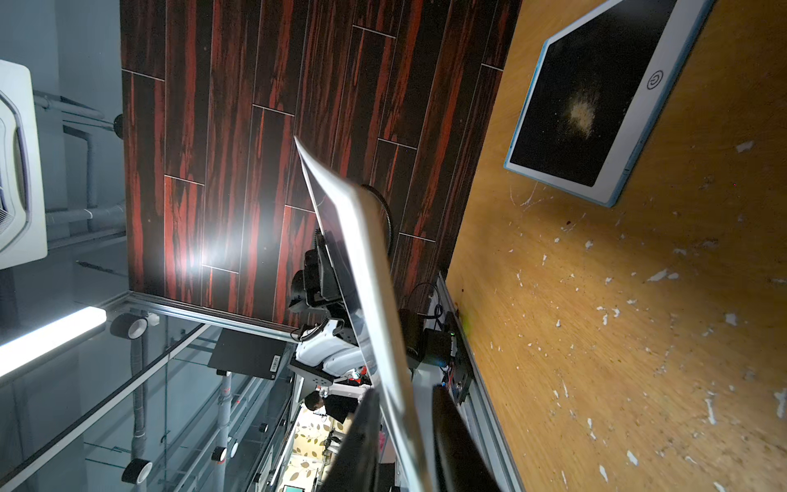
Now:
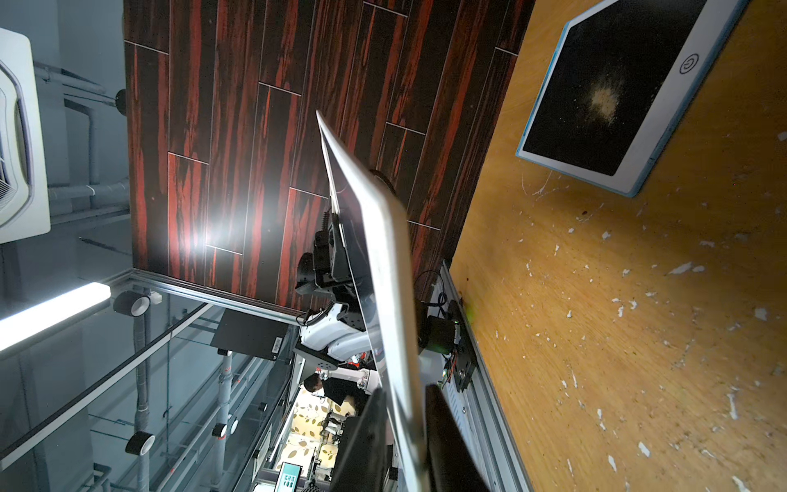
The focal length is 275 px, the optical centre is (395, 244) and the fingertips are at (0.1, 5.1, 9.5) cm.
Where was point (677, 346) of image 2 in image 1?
[658, 352]
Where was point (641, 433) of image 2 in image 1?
[628, 441]
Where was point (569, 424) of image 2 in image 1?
[562, 435]
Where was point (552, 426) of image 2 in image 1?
[546, 437]
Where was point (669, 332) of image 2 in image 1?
[650, 339]
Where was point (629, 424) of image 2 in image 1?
[618, 433]
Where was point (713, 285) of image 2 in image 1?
[687, 292]
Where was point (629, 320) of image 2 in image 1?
[613, 328]
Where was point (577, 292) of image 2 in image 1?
[565, 301]
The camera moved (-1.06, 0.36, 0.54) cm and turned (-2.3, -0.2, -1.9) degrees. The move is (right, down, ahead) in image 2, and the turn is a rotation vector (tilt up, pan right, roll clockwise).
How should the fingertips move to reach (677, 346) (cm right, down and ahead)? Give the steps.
Match in image 1: (658, 352)
Lens distortion: small
Without the rotation = (658, 352) rotated by (2.3, 0.2, 1.9) degrees = (652, 348)
Parallax in x = 652 − 677 = -25 px
Pixels from centre = 652 − 395 = 257 px
Depth = (focal length × move right − pixels from centre × move ahead) / parallax = (275 × (-1.06) − 257 × 0.54) / (-25) = (-291.5 − 138.78) / (-25) = -430.28 / (-25) = 17.2 cm
Right of the camera ≈ 17.7 cm
Down from the camera ≈ 6.0 cm
From the fingertips = (right, down, depth) − fingertips = (17.7, 6.0, 17.2) − (0.1, 5.1, 9.5) = (17.6, 0.9, 7.7) cm
Between the fingers? no
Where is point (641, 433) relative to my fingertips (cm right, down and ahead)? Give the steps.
Match in image 1: (628, 441)
Lens distortion: small
Without the rotation = (628, 441) rotated by (2.3, 0.2, 1.9) degrees = (617, 433)
Parallax in x = 617 − 641 = -24 px
Pixels from centre = 617 − 395 = 222 px
Depth = (focal length × move right − pixels from centre × move ahead) / parallax = (275 × (-1.06) − 222 × 0.54) / (-24) = (-291.5 − 119.88) / (-24) = -411.38 / (-24) = 17.1 cm
Right of the camera ≈ 15.3 cm
Down from the camera ≈ 10.9 cm
From the fingertips = (right, down, depth) − fingertips = (15.3, 10.9, 17.1) − (0.1, 5.1, 9.5) = (15.2, 5.8, 7.6) cm
Between the fingers? no
